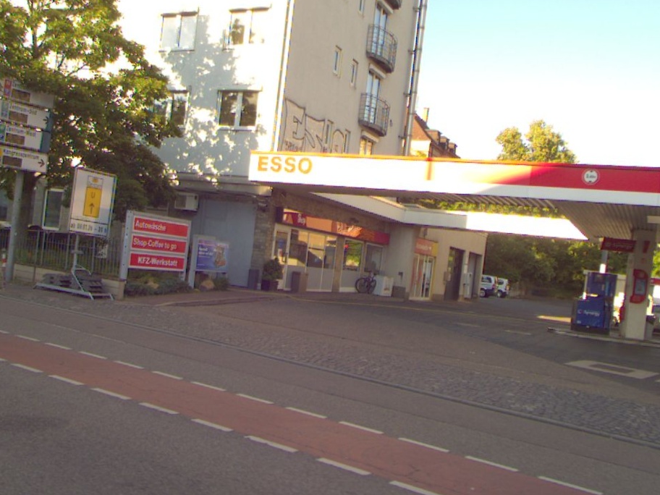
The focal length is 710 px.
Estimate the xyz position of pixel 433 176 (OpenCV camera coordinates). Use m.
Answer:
(2.84, -1.89, 20.16)

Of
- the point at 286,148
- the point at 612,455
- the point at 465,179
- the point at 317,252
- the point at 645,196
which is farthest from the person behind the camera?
the point at 317,252

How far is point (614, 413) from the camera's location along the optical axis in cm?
1049

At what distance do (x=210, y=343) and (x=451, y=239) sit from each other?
29.5 meters

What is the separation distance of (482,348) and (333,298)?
1069 centimetres

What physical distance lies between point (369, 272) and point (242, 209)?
39.5ft

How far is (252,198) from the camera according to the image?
23.3 m

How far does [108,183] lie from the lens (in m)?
18.3

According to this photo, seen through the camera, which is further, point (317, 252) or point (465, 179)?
point (317, 252)

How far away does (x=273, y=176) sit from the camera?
72.8 feet

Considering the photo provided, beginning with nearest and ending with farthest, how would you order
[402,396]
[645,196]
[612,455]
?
[612,455], [402,396], [645,196]

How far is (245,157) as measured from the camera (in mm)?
24514

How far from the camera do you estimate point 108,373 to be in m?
8.64

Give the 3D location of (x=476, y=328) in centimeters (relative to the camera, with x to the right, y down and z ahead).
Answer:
(440, 238, 2202)

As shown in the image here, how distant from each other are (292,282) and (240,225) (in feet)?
9.83

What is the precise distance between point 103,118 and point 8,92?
2.46 m

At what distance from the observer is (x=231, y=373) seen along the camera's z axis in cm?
1007

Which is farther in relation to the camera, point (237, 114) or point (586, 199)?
point (237, 114)

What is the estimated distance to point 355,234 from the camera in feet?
99.7

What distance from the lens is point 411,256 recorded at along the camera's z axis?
3454cm

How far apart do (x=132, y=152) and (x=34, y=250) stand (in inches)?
173

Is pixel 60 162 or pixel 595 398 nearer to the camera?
pixel 595 398

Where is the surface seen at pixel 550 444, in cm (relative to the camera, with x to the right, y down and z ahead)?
(250, 217, 831)
